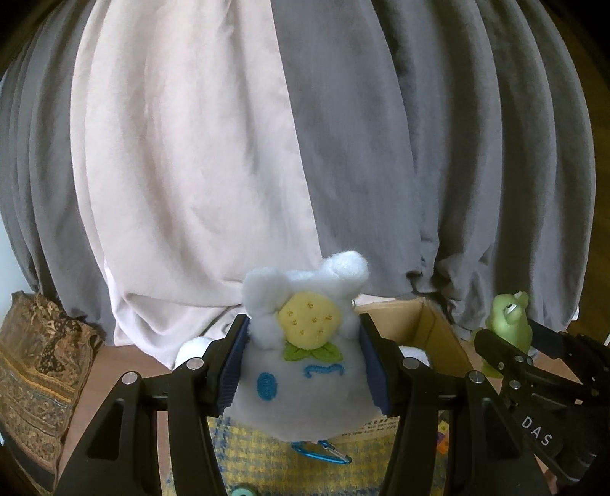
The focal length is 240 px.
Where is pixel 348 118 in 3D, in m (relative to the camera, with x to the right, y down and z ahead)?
(0.065, -0.202, 0.290)

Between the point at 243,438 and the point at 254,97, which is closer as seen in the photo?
the point at 243,438

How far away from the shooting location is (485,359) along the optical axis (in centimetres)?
11.1

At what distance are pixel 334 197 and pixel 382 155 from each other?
11.1 cm

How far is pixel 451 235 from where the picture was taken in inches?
14.51

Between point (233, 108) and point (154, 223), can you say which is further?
point (154, 223)

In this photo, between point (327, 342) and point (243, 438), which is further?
point (243, 438)

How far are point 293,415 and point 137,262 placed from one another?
31.6 cm

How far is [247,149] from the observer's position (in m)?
0.294

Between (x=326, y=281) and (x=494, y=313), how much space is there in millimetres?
120

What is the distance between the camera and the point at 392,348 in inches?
3.37

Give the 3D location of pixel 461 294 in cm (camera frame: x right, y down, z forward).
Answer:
(32.4, 7.1, 40.0)

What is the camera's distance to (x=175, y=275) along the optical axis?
0.324 metres

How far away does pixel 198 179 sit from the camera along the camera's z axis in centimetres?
31.5

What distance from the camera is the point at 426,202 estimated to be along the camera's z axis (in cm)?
36.5

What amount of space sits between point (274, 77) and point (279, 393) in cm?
40.9

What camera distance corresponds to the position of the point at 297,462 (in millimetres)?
238
